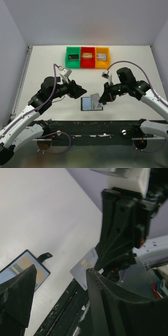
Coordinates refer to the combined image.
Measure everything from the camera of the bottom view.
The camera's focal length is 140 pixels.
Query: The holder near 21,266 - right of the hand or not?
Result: No.
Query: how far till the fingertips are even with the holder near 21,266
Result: 5.2in.
